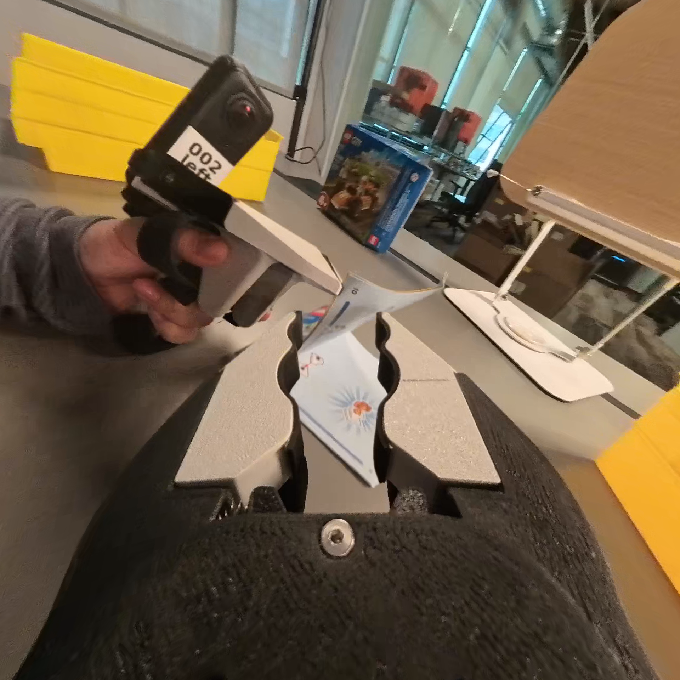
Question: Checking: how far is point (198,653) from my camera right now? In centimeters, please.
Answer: 3.9 centimeters

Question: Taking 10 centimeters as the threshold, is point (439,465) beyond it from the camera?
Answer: no

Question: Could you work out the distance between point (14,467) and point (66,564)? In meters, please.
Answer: 0.052 meters

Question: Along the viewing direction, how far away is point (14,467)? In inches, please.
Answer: 5.0 inches

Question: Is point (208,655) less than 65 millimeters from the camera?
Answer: yes

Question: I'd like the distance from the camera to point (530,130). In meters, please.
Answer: 0.382 meters

